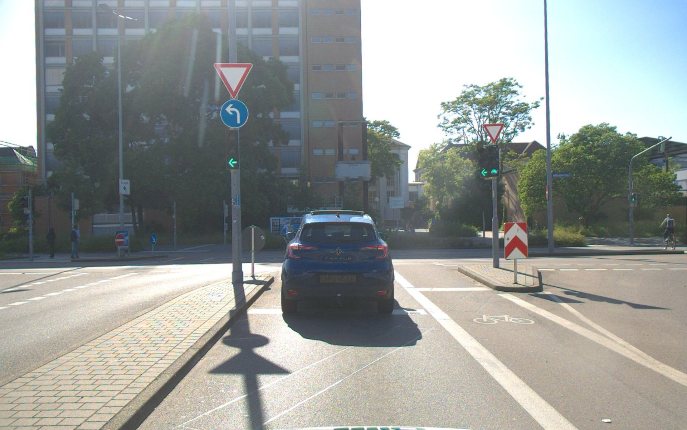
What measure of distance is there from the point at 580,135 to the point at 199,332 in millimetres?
42461

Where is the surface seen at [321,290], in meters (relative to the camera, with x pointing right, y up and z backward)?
(-0.40, -1.09, -8.38)

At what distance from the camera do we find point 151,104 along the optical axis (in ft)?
156

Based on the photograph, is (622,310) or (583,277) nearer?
(622,310)

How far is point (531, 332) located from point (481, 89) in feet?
205

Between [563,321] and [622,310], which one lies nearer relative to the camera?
[563,321]

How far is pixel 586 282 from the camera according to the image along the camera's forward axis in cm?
1307

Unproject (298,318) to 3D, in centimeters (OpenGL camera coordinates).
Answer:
(-75, -151, -860)

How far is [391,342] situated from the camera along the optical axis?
7034 mm

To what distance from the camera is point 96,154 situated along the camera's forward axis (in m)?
48.2

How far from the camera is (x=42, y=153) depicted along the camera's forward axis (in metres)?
76.3

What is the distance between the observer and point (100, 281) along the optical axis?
15.3m

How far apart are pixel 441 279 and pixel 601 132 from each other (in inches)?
1376

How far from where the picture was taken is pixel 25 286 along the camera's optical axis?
14.8m

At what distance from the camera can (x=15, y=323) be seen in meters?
8.90

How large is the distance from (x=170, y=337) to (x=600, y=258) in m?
17.0

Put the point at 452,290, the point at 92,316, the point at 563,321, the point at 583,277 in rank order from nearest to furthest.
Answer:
the point at 563,321 < the point at 92,316 < the point at 452,290 < the point at 583,277

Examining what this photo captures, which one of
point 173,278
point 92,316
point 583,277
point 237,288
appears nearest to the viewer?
point 92,316

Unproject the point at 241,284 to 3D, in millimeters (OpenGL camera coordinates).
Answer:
(-2243, -1449, -12045)

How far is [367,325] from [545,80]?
19540mm

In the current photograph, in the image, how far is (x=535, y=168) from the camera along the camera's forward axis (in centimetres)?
4511

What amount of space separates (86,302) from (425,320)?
664cm

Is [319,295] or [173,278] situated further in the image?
[173,278]
